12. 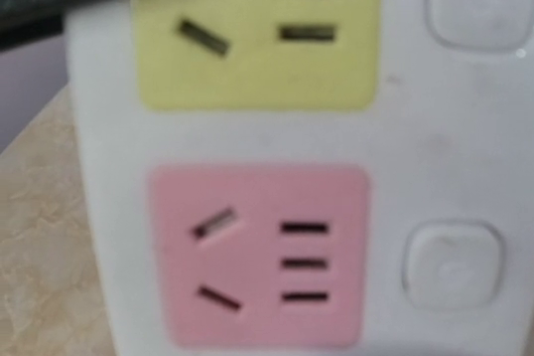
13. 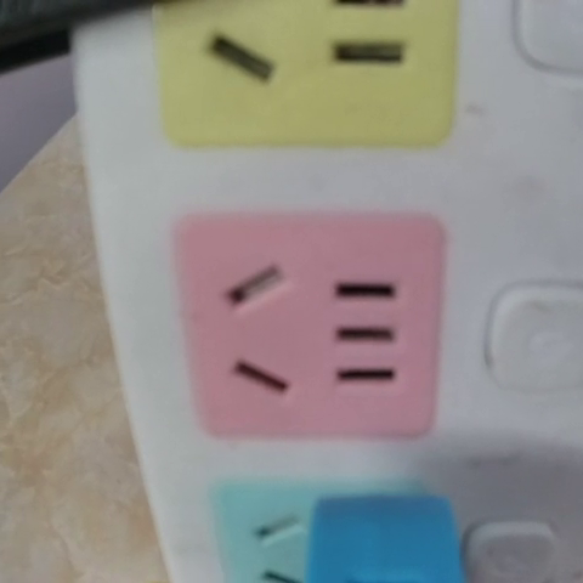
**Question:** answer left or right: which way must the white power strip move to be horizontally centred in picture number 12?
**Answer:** left

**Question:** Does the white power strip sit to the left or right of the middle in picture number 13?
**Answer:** right

